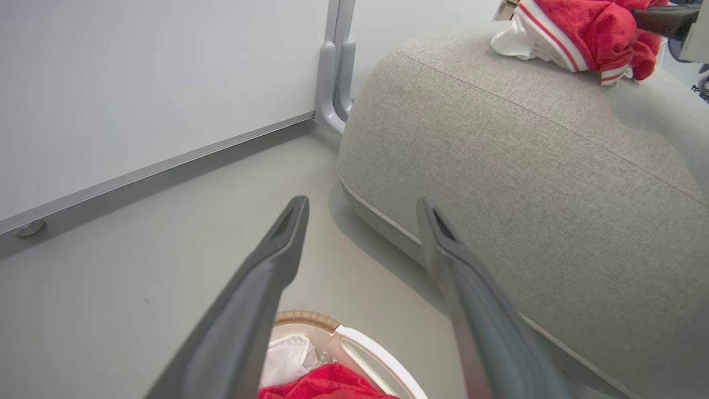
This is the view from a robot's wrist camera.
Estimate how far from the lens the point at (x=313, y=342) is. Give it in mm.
Depth: 259 mm.
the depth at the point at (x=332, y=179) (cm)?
The camera is 61.0 cm from the point at (x=332, y=179).
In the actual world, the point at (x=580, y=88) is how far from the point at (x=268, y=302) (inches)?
About 14.2 in apart.
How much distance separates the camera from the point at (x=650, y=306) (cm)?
24.3 cm from the camera.
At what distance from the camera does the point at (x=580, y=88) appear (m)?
The camera is 0.281 m from the point at (x=580, y=88).
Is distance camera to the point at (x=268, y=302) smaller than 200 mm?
yep
